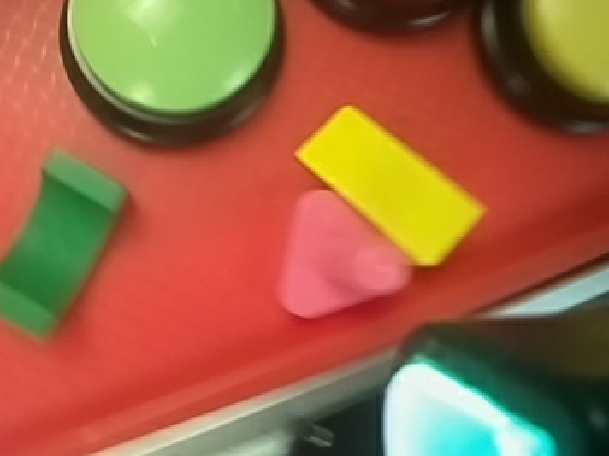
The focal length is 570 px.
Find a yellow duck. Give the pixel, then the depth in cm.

No yellow duck in view, so I can't say.

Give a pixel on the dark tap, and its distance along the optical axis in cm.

I can't find the dark tap in this picture.

At which pixel can you see a flat yellow block, and how far away, in cm?

x=389, y=185, 23.3 centimeters

Estimate how far from the lens the red plastic tray seen at x=178, y=289 is.

22.9 centimeters

Compute the depth of the surface at x=110, y=275 in camera coordinates.

22.3 centimeters

Give me the range from the camera to the pale green dome button seen at x=171, y=19.

20.3 centimeters

The small dark green notched block — depth?

20.9 centimeters

